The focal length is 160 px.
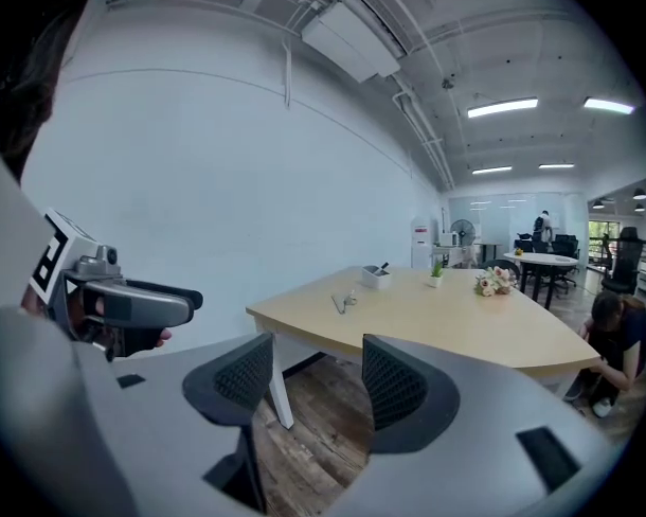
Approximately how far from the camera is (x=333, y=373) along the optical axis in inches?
42.01

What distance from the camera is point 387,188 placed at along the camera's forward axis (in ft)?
6.434

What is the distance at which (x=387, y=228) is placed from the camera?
1927 millimetres

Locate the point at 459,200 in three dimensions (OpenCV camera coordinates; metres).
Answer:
(4.368, -1.821, 4.087)

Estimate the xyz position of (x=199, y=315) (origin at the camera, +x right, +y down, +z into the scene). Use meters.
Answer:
(-0.625, 0.292, 0.663)

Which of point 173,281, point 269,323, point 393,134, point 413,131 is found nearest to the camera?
point 269,323

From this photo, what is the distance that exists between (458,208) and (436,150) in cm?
248.1

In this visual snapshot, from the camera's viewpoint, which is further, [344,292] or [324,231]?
[324,231]

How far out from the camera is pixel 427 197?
11.739ft

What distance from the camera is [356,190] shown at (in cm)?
149.2

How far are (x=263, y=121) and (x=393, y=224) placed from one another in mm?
1895

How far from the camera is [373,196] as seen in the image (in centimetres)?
170.8

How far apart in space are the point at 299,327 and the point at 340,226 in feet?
3.474

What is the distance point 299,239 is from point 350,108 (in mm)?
1756

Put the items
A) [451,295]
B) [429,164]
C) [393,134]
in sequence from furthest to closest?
[429,164] > [393,134] > [451,295]

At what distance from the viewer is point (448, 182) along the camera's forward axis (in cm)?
417.9

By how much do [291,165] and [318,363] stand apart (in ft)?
5.027

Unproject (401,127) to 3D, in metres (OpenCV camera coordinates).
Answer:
(1.704, -2.765, 2.638)

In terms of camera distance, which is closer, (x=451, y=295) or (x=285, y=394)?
(x=451, y=295)

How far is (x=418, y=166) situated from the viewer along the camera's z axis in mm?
3206

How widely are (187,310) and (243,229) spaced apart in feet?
2.630

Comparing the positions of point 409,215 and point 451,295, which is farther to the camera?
point 409,215

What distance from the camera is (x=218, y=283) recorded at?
2.402ft
